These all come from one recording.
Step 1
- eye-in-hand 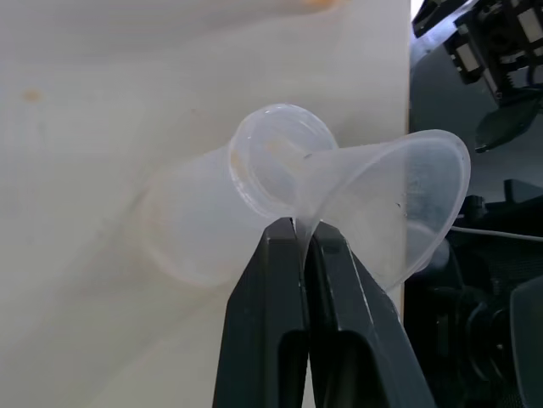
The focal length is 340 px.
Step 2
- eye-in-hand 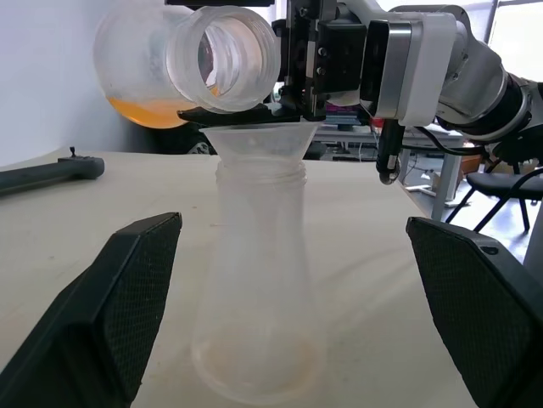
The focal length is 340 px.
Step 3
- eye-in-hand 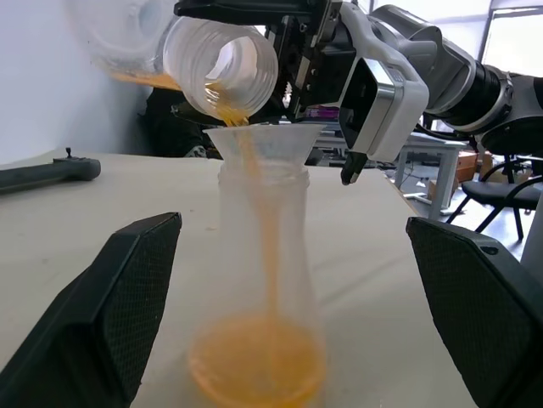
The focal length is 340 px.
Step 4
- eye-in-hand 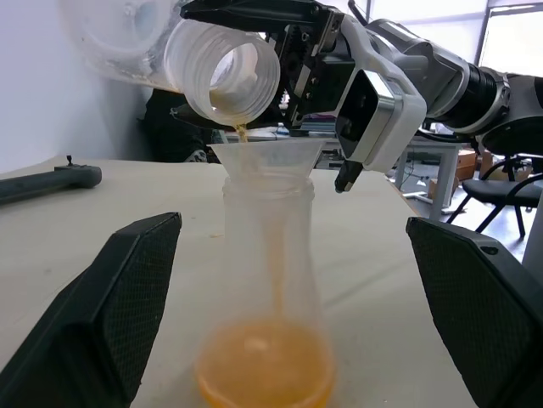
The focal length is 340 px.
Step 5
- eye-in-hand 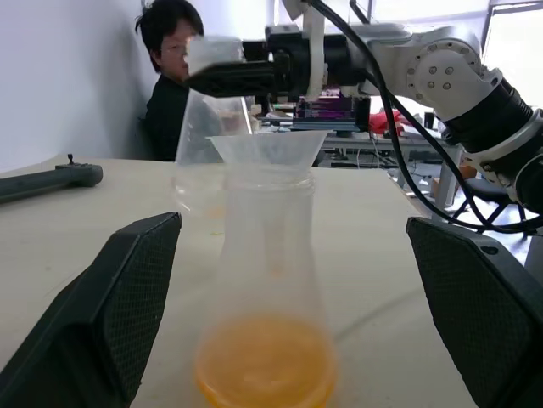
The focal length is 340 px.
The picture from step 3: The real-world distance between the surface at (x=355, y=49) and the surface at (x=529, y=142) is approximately 255mm.
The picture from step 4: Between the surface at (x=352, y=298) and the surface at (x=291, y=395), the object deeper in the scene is the surface at (x=352, y=298).
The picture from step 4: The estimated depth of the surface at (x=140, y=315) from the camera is 71mm.
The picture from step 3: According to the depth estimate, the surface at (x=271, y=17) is 168mm from the camera.
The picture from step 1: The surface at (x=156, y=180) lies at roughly 209mm from the camera.
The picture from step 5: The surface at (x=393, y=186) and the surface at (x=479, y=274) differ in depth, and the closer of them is the surface at (x=479, y=274).
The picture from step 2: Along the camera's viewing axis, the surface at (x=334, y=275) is 308mm out.
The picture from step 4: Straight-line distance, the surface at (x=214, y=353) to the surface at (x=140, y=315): 163mm.
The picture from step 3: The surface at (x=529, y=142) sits 325mm from the camera.
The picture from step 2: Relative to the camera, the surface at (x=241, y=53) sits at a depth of 160mm.
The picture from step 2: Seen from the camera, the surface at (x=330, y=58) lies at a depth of 162mm.
